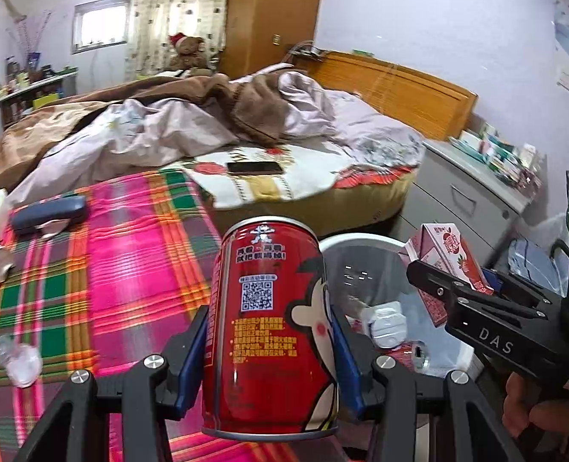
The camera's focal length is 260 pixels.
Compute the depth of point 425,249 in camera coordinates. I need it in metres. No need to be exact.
Close to 0.17 metres.
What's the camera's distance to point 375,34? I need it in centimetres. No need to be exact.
120 centimetres from the camera.
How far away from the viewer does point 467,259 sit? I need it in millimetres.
Approximately 168 millimetres.
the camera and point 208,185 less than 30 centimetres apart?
no
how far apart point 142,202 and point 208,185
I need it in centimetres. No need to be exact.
About 27 centimetres apart.
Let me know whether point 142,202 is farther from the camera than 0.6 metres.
no
